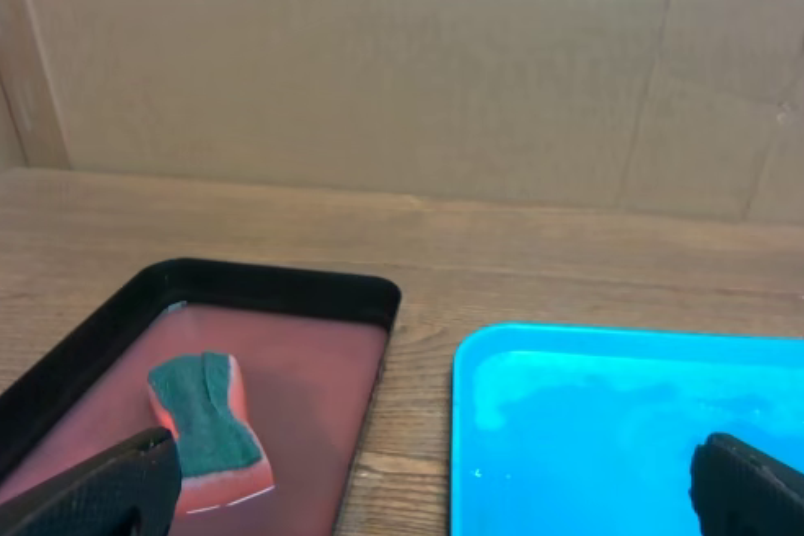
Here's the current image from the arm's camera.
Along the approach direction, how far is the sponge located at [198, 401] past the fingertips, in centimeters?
approx. 15.5 centimeters
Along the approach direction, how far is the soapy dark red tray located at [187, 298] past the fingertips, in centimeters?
approx. 27.8 centimeters
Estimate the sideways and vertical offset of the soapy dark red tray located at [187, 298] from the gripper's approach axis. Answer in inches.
7.5 inches left and 4.8 inches down
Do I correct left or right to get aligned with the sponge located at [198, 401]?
left
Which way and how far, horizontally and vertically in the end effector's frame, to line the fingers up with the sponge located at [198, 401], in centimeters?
13.0 centimeters left and 11.8 centimeters down
